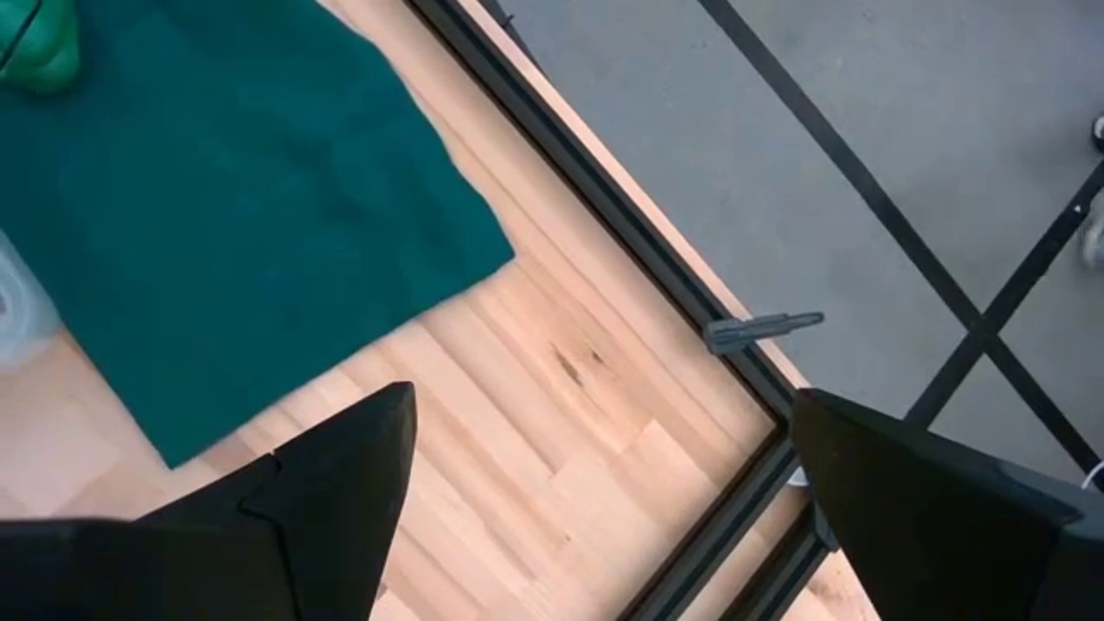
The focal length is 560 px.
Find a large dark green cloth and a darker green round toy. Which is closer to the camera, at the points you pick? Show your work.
Large dark green cloth: at (247, 218), depth: about 32.2 cm
Darker green round toy: at (40, 50), depth: about 28.0 cm
Depths: 28.0 < 32.2
Closer: darker green round toy
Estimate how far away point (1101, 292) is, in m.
1.703
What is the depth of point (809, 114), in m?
1.499
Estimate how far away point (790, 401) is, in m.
0.383
